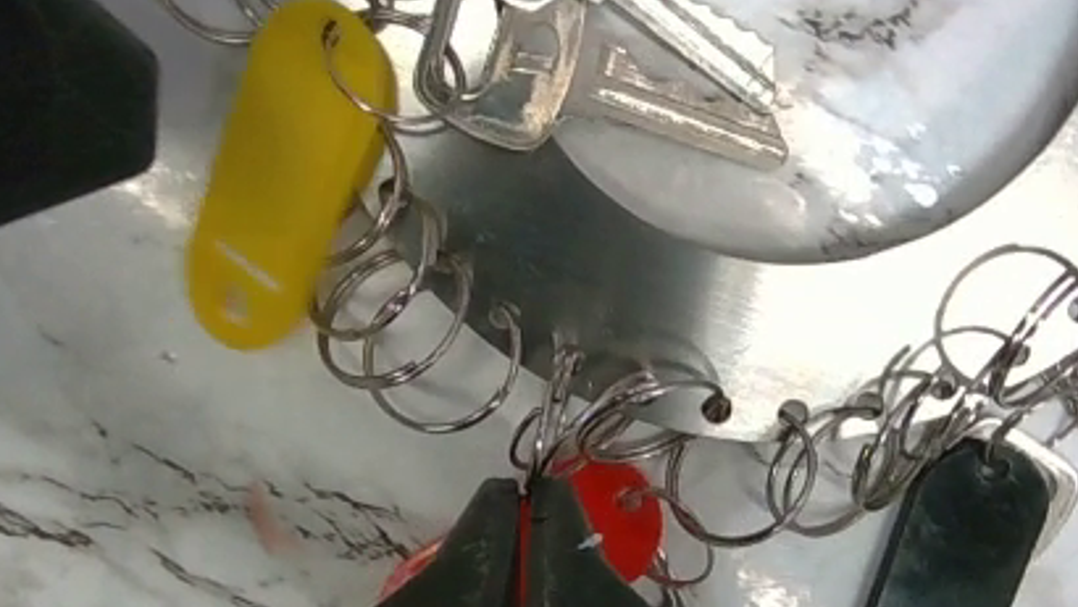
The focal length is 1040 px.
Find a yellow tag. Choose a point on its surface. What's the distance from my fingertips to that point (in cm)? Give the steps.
Where the fingertips would meet: at (527, 507), depth ≈ 14.9 cm
Yellow tag: at (295, 153), depth ≈ 13.2 cm
Ahead = object depth - fingertip depth = 13.2 - 14.9 = -1.7 cm
Right of the fingertips ≈ -2.9 cm
Down from the fingertips ≈ -4.7 cm
Straight-line distance = sqrt(ahead^2 + right^2 + down^2) = sqrt((-1.7)^2 + (-2.9)^2 + (-4.7)^2) = 5.8 cm
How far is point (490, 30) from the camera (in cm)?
13.8
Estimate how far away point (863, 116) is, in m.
0.148
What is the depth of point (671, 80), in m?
0.144
